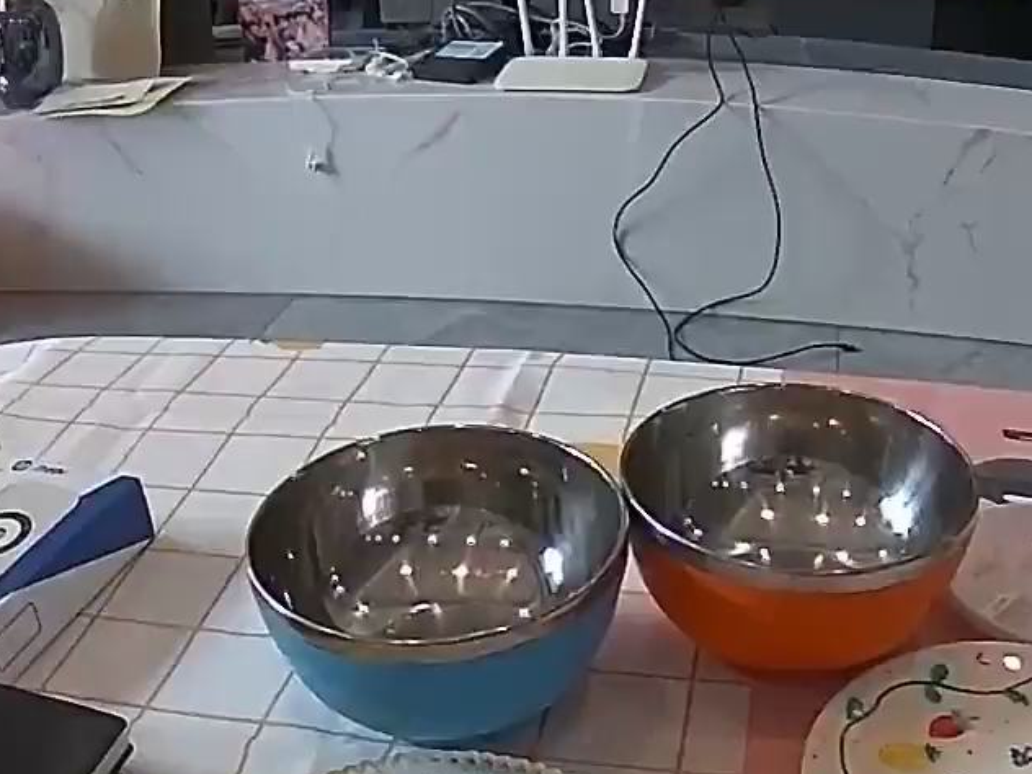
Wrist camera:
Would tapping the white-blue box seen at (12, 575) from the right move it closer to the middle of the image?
No.
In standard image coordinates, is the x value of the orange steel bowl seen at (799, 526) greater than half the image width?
Yes.
